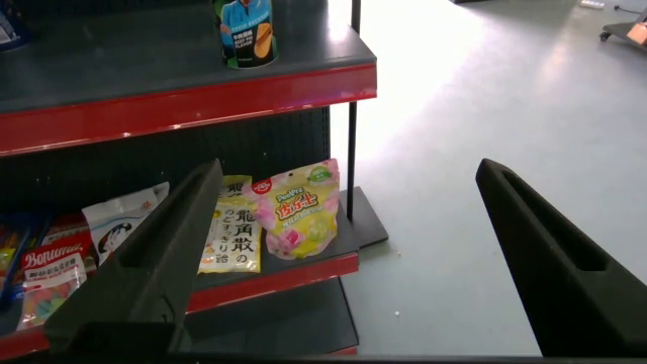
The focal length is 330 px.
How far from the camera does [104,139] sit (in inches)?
13.86

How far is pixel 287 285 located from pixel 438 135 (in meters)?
1.609

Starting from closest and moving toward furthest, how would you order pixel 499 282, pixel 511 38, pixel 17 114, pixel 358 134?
pixel 17 114, pixel 499 282, pixel 358 134, pixel 511 38

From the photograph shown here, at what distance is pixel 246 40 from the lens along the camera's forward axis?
36.1cm

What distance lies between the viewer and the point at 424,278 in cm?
135.0

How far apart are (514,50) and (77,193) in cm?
321.8

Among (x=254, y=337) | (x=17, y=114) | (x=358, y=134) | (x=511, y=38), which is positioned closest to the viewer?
(x=17, y=114)

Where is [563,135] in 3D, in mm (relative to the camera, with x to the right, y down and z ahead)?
(1483, -278, 2017)

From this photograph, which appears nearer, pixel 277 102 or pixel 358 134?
pixel 277 102

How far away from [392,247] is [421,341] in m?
0.393

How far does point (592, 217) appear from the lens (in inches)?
61.69

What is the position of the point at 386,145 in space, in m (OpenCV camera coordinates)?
(0.384, -0.213, 1.956)

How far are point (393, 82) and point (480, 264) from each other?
1.519 m

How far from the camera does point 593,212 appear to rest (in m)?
1.587

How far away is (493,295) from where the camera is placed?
51.08 inches

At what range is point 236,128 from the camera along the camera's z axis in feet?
2.595

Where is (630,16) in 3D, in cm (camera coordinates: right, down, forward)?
(302.3, -161.2, 324.0)

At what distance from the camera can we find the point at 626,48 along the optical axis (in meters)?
2.813

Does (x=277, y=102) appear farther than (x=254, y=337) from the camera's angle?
No

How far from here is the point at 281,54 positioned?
40.9 cm

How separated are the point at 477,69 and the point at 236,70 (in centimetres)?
267.9

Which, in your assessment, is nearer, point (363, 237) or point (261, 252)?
point (261, 252)

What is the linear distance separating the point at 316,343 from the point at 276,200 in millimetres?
630
